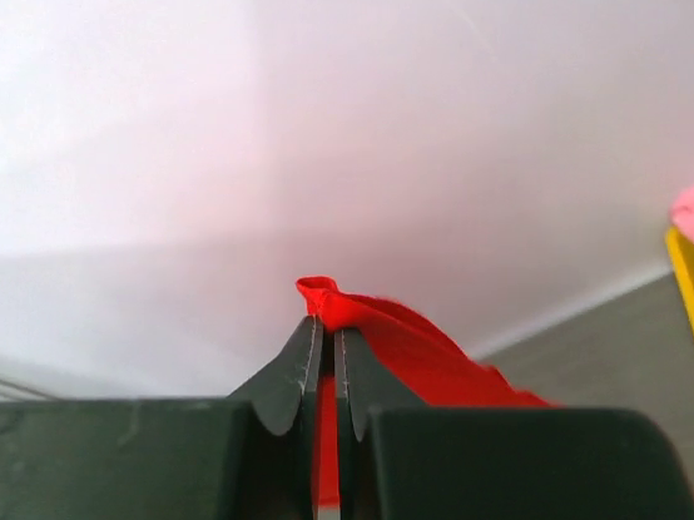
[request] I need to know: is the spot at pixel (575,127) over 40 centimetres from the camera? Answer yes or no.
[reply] yes
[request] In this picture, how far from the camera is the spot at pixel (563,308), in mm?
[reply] It's 692 millimetres away.
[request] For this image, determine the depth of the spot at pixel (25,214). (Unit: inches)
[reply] Roughly 23.1 inches.
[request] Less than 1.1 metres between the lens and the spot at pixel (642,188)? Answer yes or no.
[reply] yes
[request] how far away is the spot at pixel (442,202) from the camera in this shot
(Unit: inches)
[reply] Somewhere near 22.0 inches.
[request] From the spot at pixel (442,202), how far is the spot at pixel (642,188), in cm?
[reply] That's roughly 21.6 centimetres.
